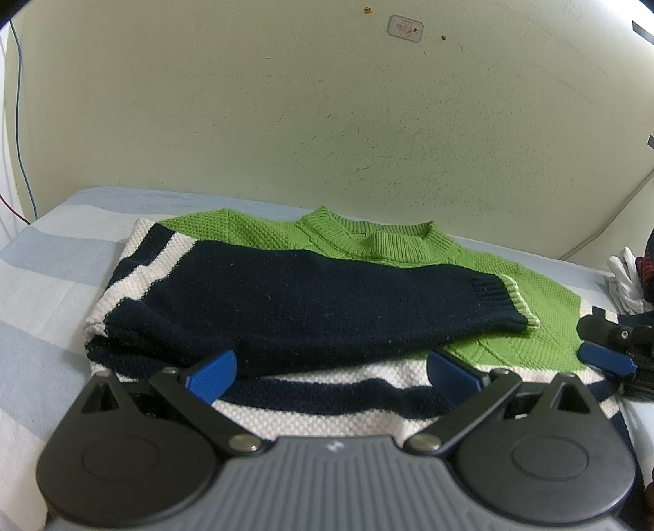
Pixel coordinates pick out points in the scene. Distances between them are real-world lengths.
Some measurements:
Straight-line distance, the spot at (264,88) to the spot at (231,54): 0.054 m.
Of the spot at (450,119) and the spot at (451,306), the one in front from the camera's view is the spot at (451,306).
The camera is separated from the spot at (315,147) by 0.297 m.
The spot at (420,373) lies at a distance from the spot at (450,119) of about 0.259 m.
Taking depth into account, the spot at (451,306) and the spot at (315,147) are 0.210 m apart.
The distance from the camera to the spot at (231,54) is 0.229 m.
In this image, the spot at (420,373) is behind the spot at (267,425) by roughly 0.036 m.
